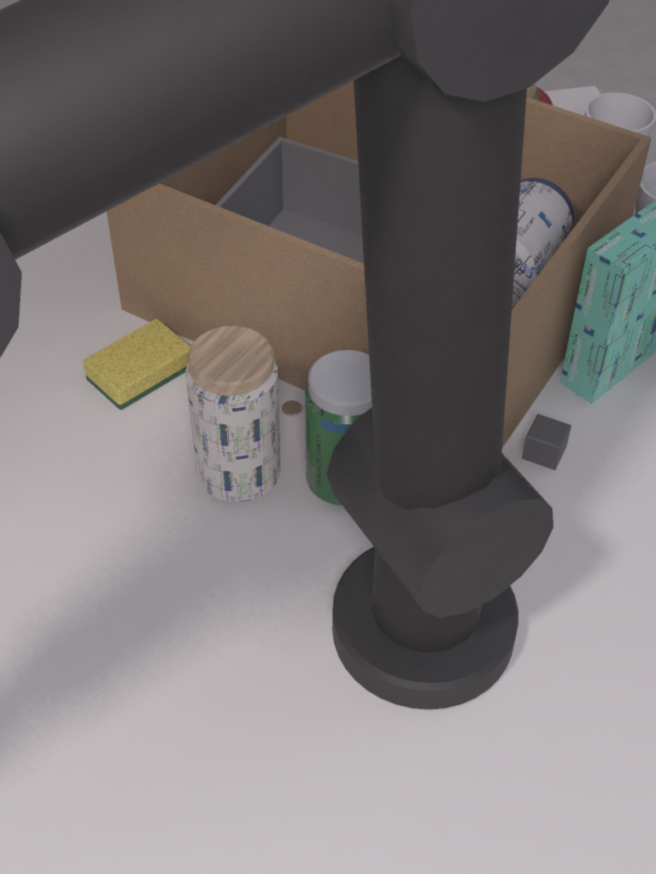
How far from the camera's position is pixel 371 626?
36.78 inches

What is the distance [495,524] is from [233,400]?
0.862 ft

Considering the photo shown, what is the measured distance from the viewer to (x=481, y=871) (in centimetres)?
84.4

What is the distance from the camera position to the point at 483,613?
3.093ft

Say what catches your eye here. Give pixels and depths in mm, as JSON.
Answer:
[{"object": "jar", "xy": [234, 412], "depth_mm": 970}, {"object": "cube", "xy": [546, 441], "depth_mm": 1066}]

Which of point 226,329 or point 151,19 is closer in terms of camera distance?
point 151,19

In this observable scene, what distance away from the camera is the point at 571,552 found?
1026 millimetres

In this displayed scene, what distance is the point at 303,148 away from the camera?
125.2cm

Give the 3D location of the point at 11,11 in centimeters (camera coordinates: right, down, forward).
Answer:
(-11.5, -15.5, 45.2)

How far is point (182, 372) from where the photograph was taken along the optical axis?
115.9 centimetres

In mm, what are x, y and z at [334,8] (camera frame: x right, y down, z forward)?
(2, -165, 477)

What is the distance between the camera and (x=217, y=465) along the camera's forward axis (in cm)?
102.1

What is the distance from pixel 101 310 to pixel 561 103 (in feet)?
2.042

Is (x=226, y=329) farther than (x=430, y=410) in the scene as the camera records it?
Yes

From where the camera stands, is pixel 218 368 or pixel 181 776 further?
pixel 218 368

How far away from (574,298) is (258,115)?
67.5 cm

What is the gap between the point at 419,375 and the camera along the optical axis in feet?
2.287

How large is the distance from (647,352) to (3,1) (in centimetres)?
242.5
